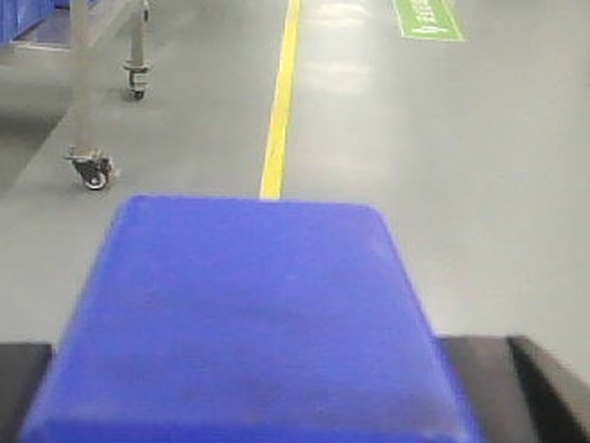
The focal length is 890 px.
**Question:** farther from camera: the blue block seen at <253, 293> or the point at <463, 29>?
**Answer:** point at <463, 29>

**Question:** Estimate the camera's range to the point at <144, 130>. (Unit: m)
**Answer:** 2.504

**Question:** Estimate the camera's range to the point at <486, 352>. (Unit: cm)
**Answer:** 10.9

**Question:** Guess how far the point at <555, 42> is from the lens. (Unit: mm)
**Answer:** 3436

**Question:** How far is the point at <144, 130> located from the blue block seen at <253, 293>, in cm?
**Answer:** 245.1

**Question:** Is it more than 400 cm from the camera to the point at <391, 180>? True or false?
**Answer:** False

